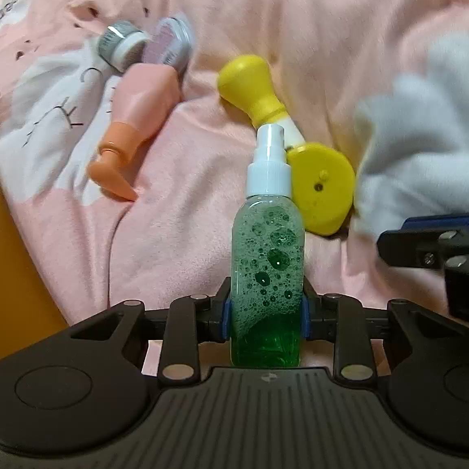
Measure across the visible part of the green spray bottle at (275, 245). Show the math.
True size ≈ 2.9 cm
Opposite edges: (231, 244), (303, 246)
Apparent size = √((303 - 231)² + (246 - 244)²) = 72 px
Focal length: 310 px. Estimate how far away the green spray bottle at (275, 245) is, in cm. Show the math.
Distance = focal length × true size / apparent size = 310 × 2.9 / 72 = 12.5 cm
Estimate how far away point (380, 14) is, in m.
0.125
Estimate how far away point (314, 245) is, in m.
0.175
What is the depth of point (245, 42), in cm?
19.4
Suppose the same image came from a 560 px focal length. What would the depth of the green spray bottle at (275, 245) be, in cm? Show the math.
Distance = focal length × true size / apparent size = 560 × 2.9 / 72 = 22.6 cm
